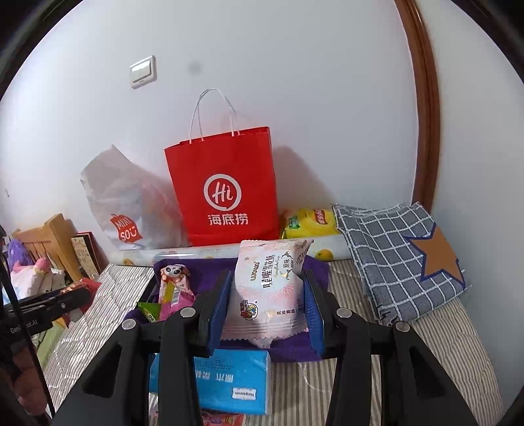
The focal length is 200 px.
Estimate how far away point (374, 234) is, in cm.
40.6
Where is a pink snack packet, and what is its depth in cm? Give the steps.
Location: (269, 282)
Edge pixels: (231, 290), (303, 295)
Span in the image = √((303 − 231)² + (295 − 290)²) = 72 px
Actual span ≈ 3.9 cm
Depth = focal length × actual span / span in the image = 200 × 3.9 / 72 = 10.8 cm
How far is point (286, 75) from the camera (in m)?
0.394
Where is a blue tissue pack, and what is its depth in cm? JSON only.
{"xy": [236, 380], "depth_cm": 17.5}
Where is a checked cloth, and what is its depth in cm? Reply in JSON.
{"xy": [396, 259], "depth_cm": 34.7}
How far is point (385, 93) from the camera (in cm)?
39.2
